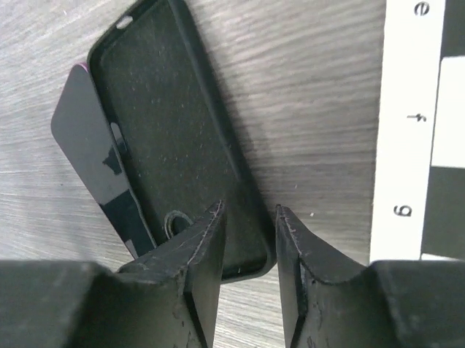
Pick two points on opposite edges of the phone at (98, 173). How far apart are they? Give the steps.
Physical size ≈ 12.1 cm
Opposite edges: (64, 86), (127, 247)
Size in the image = √((127 − 64)² + (247 − 86)²) = 173 px
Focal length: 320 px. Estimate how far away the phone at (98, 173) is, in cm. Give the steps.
Distance from the camera = focal length × physical size ÷ size in the image = 320 × 12.1 ÷ 173 = 22.4 cm
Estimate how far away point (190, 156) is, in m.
0.17
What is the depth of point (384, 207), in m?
0.13
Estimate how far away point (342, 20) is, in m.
0.12
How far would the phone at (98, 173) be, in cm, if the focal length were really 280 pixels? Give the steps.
Distance from the camera = focal length × physical size ÷ size in the image = 280 × 12.1 ÷ 173 = 19.6 cm
